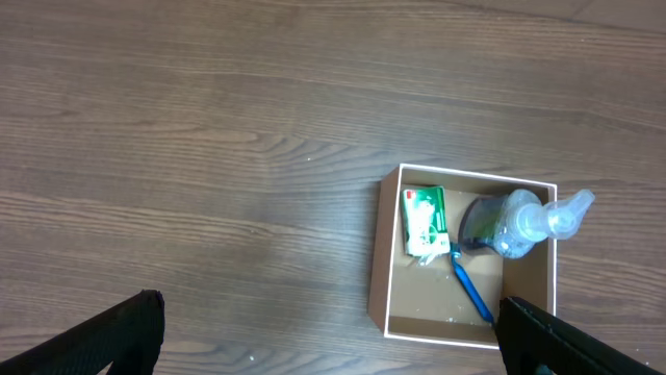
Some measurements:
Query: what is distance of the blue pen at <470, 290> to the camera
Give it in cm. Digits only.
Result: 45.2
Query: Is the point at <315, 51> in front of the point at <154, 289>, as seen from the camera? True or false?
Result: False
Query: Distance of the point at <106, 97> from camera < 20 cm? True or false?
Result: False
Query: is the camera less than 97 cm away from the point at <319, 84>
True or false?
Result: True
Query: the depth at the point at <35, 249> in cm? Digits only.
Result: 43.2
